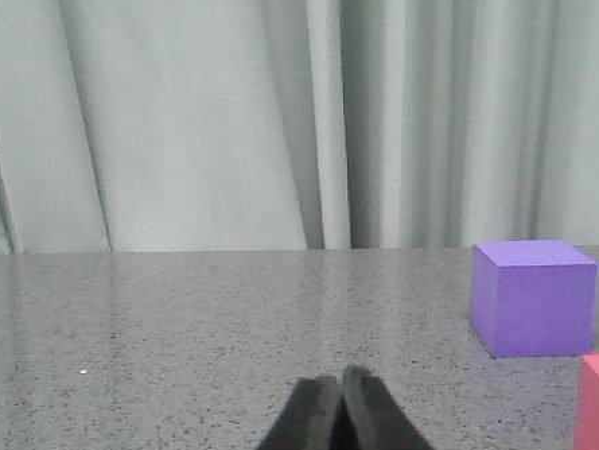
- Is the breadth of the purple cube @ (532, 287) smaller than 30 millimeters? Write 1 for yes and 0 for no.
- 0
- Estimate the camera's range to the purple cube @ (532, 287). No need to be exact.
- Approximately 399 millimeters.
